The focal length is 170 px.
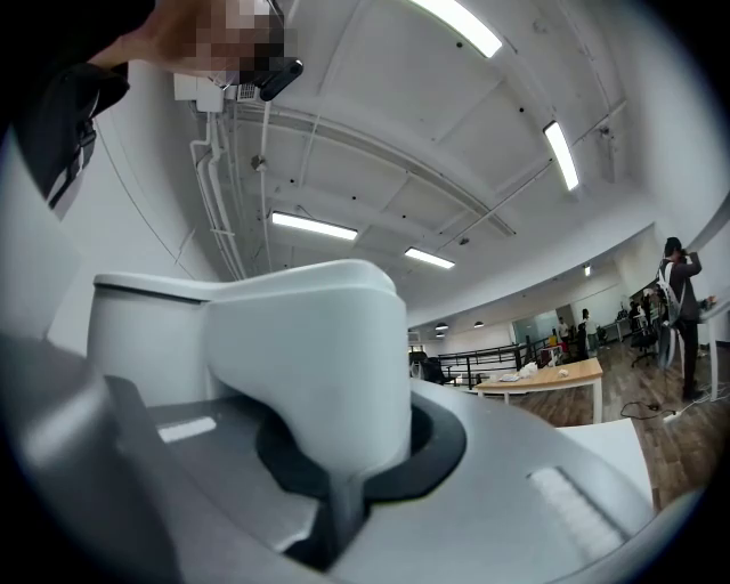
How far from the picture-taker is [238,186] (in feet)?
5.653

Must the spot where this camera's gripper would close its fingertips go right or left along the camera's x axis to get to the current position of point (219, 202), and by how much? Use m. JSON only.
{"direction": "left", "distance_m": 1.650}

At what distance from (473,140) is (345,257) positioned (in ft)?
11.406

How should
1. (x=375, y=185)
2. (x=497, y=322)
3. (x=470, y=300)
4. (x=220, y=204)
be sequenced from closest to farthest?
(x=220, y=204)
(x=375, y=185)
(x=470, y=300)
(x=497, y=322)

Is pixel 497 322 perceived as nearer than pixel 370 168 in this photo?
No

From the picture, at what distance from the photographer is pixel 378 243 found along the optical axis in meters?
3.736

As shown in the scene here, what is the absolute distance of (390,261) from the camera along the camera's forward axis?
4.495 m

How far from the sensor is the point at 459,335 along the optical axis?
5.139 m

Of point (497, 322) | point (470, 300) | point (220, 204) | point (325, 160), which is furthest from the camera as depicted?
point (497, 322)

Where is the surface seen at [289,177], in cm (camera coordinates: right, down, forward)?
(-114.6, -159.2, 210.7)

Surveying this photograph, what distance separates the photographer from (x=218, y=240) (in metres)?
1.999

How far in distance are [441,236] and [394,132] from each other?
2360mm

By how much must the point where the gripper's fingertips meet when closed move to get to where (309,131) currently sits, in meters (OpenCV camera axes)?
(-0.624, -1.724, 1.309)

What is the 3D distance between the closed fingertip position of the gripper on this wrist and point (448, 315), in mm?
4716

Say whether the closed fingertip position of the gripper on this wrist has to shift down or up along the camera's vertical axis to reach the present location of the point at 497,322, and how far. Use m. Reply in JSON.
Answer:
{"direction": "down", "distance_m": 0.999}

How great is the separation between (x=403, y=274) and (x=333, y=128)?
4.204 m

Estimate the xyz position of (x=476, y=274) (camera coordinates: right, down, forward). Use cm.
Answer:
(256.0, -31.6, 370.6)

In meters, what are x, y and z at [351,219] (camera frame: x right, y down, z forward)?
(-0.302, -1.231, 2.978)

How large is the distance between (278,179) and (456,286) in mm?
4422

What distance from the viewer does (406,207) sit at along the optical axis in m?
2.730

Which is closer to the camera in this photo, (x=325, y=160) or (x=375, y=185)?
(x=325, y=160)

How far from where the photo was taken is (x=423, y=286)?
5151 millimetres

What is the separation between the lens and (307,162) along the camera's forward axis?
191.5cm

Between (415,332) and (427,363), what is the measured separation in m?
3.374

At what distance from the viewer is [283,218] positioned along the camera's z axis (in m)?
1.887

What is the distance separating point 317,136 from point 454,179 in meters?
1.856

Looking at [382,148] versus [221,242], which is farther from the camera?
[221,242]
